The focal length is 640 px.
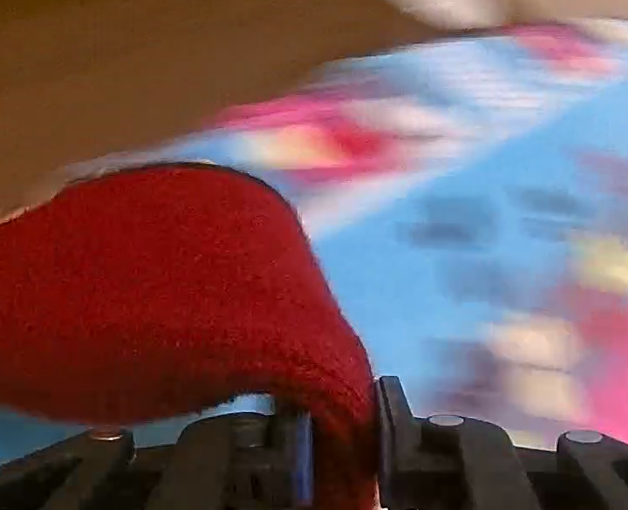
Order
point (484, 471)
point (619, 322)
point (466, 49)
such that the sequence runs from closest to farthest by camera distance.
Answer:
point (484, 471) < point (619, 322) < point (466, 49)

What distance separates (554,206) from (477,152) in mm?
85

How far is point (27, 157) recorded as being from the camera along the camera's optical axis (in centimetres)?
93.5

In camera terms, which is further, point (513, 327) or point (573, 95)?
point (573, 95)

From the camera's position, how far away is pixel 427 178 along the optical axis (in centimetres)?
44.1

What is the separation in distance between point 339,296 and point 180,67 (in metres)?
0.919

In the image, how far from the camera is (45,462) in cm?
8.4

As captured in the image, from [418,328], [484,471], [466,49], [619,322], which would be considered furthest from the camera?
[466,49]

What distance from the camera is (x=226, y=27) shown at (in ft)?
4.106

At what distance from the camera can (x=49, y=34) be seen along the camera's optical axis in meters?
1.036

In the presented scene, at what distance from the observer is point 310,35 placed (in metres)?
1.353

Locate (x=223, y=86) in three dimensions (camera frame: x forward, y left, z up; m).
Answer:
(1.179, 0.175, 0.319)

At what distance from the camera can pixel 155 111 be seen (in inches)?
42.68

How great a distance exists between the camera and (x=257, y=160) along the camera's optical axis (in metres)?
0.381

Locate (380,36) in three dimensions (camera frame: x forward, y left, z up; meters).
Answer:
(1.469, -0.157, 0.527)

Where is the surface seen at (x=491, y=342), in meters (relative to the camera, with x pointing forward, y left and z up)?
(0.397, -0.114, -0.057)

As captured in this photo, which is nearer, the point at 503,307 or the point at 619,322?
the point at 503,307

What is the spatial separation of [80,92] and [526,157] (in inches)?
31.30

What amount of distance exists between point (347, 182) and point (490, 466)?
0.326 metres

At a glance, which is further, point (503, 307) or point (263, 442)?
point (503, 307)

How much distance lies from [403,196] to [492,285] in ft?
0.283

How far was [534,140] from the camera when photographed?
21.59 inches

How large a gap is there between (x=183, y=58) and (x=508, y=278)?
913 mm
